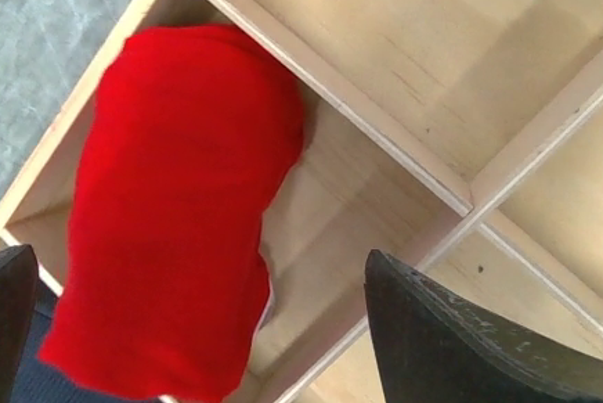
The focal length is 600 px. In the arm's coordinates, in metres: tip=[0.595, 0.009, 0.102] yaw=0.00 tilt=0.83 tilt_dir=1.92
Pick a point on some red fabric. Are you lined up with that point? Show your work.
Red fabric: at (194, 141)
Spot straight below the gripper: (236, 242)
Error right in the image ≈ -0.012 m
Error up in the image ≈ 0.029 m
Image right, in the arm's axes = (cos(yaw), sin(yaw)) = (cos(0.00), sin(0.00)) = (1.000, 0.000)
Image up, in the arm's axes = (-sin(yaw), cos(yaw)) = (0.000, 1.000)
Move = error right × image right + error up × image up = -0.012 × (1.000, 0.000) + 0.029 × (0.000, 1.000) = (-0.012, 0.029) m
Goal = tip + move = (0.595, 0.009) + (-0.012, 0.029) = (0.583, 0.038) m
Distance to move = √((-0.012)² + 0.029²) = 0.031 m
Lined up (within 0.02 m)? 0.031 ≥ 0.02, so no
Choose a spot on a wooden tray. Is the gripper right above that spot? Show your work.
Wooden tray: at (529, 15)
Spot straight below the gripper: (236, 242)
Error right in the image ≈ 0.078 m
Error up in the image ≈ 0.068 m
Image right, in the arm's axes = (cos(yaw), sin(yaw)) = (cos(0.00), sin(0.00)) = (1.000, 0.000)
Image up, in the arm's axes = (-sin(yaw), cos(yaw)) = (0.000, 1.000)
Move = error right × image right + error up × image up = 0.078 × (1.000, 0.000) + 0.068 × (0.000, 1.000) = (0.078, 0.068) m
Goal = tip + move = (0.595, 0.009) + (0.078, 0.068) = (0.673, 0.077) m
Distance to move = √(0.078² + 0.068²) = 0.103 m
Lined up (within 0.02 m)? 0.103 ≥ 0.02, so no
